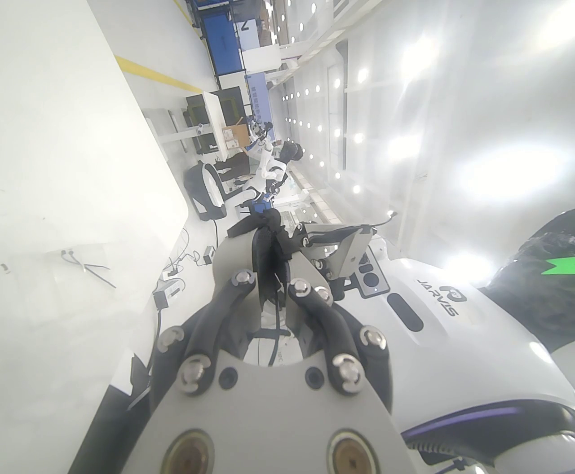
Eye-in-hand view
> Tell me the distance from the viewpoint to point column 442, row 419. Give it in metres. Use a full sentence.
Point column 442, row 419 appears at a camera distance of 0.254 m.
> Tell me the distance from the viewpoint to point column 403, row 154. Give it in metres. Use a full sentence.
Point column 403, row 154 appears at a camera distance of 3.746 m.
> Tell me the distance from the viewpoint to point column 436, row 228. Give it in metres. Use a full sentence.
Point column 436, row 228 appears at a camera distance of 3.544 m.
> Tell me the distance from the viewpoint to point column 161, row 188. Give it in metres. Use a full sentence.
Point column 161, row 188 appears at a camera distance of 0.586 m.
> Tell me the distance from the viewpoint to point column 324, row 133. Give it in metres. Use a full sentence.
Point column 324, row 133 appears at a camera distance of 5.948 m.
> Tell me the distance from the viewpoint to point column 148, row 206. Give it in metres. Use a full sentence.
Point column 148, row 206 appears at a camera distance of 0.502 m.
